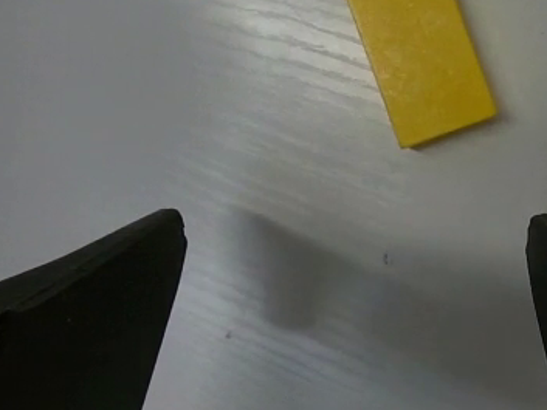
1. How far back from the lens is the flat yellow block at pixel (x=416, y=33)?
It's roughly 0.139 meters from the lens.
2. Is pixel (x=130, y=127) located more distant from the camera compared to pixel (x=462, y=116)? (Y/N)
Y
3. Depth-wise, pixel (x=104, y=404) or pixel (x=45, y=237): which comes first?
The closer one is pixel (x=104, y=404).
